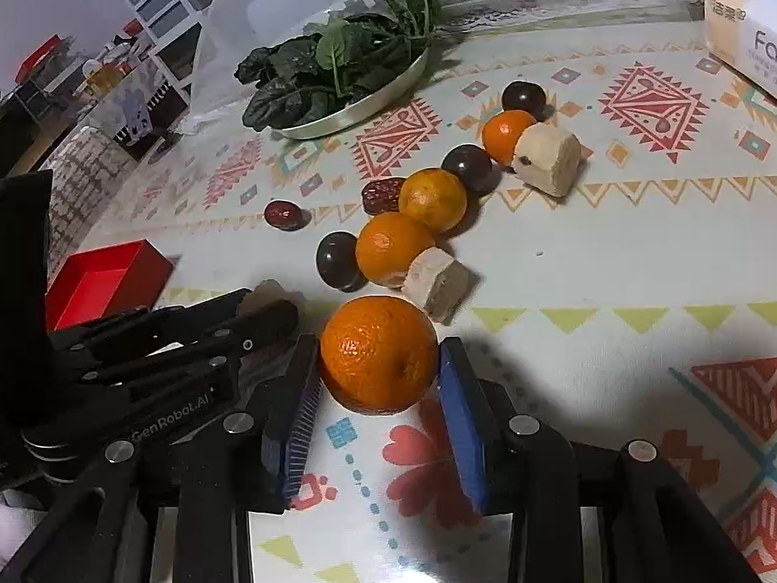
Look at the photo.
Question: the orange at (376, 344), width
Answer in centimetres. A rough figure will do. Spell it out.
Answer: three centimetres

